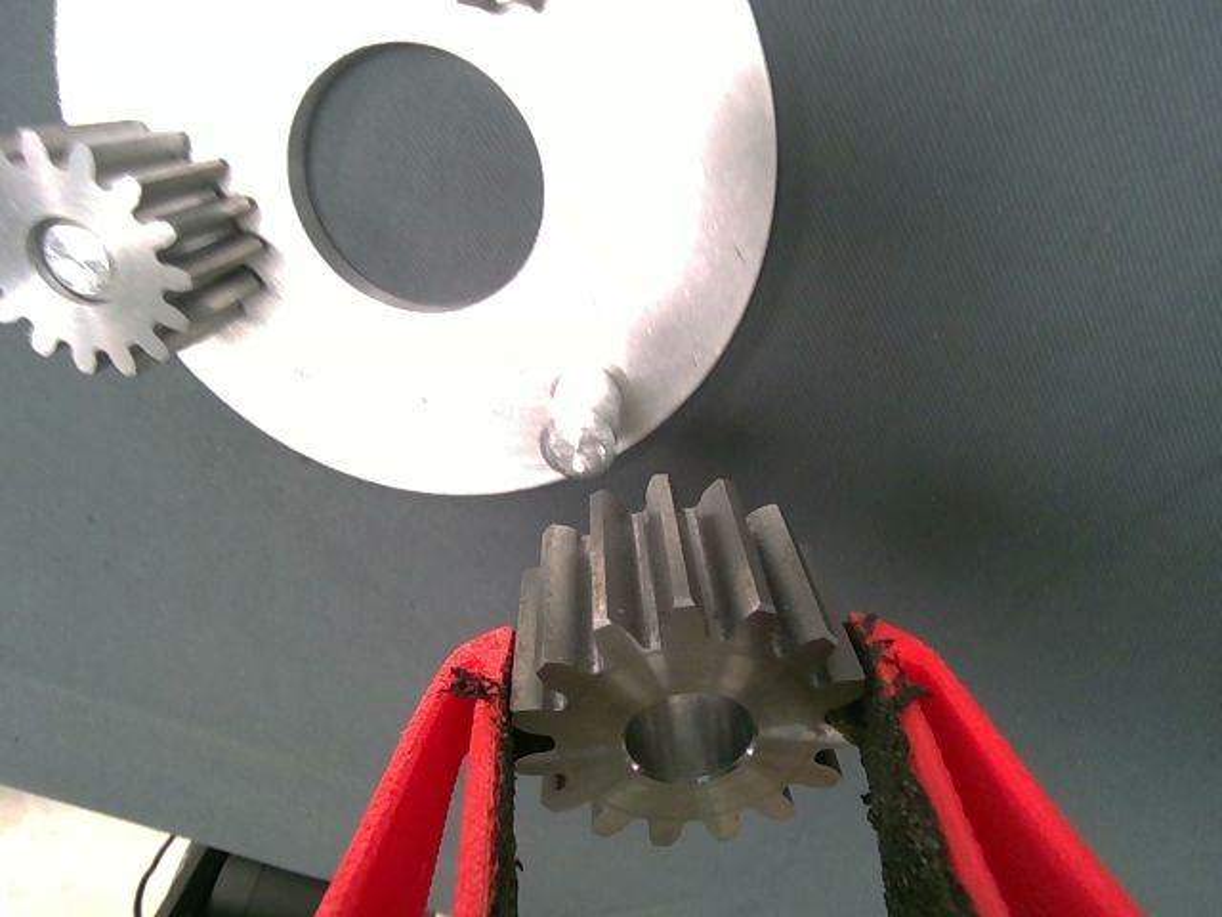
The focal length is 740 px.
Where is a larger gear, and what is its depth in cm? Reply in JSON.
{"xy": [684, 667], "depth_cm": 8.1}
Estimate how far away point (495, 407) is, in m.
0.161
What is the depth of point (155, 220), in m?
0.121
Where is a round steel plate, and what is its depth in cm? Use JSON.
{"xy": [642, 96], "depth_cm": 13.1}
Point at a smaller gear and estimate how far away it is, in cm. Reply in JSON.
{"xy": [128, 253], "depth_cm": 12.1}
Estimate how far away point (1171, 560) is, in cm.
18.1
